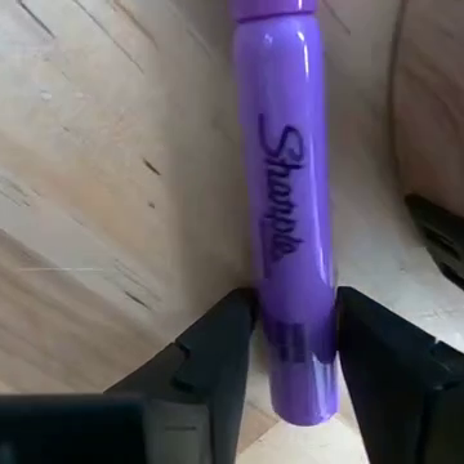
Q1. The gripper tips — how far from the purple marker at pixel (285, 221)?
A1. Something like 3.8 centimetres.

